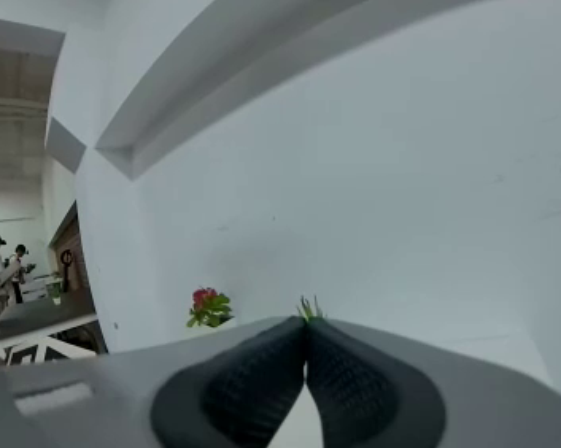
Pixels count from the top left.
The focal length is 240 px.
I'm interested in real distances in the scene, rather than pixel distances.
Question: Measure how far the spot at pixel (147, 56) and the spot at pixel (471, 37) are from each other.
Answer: 751 mm

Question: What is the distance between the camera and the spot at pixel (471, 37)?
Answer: 252 mm

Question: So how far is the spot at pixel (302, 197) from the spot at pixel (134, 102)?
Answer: 635 mm

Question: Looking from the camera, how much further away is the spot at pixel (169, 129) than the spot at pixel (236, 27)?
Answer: 325 mm

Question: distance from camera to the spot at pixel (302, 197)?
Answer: 486 mm

